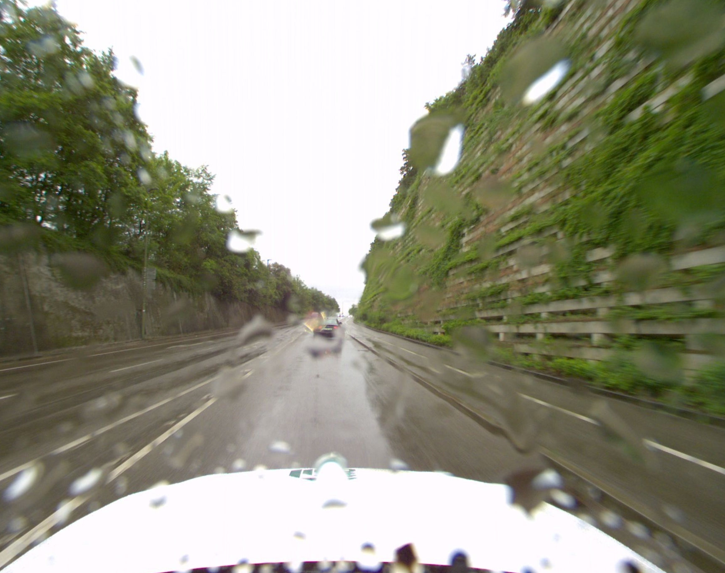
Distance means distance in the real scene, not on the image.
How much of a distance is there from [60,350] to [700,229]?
1854 centimetres

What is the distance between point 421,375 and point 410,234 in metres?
30.9

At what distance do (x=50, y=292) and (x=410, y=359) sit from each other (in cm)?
1363

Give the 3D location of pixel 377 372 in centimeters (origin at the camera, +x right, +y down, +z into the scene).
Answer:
(34, 230, 1084)

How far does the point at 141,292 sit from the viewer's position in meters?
21.0

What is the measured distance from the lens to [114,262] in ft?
62.0

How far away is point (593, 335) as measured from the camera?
1022 cm

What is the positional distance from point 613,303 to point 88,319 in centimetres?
1834

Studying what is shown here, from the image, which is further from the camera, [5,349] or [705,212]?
[5,349]

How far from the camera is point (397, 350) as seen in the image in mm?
16560

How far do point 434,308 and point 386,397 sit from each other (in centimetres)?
1646

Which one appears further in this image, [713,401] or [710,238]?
[710,238]

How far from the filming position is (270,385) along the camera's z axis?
864 cm

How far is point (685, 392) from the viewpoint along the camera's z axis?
699cm

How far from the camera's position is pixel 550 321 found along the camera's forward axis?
11804mm

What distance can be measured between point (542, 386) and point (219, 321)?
28.6 metres

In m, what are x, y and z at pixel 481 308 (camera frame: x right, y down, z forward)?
(4.61, 0.92, 16.90)

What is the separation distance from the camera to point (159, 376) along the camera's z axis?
31.1 ft

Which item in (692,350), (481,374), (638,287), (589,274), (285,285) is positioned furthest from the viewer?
(285,285)

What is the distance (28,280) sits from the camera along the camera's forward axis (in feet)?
43.4

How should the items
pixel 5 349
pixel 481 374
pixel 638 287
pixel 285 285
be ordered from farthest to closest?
pixel 285 285
pixel 5 349
pixel 481 374
pixel 638 287

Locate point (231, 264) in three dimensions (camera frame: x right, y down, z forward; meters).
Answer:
(-12.50, -2.01, 36.93)

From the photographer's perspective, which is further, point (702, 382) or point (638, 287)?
point (638, 287)
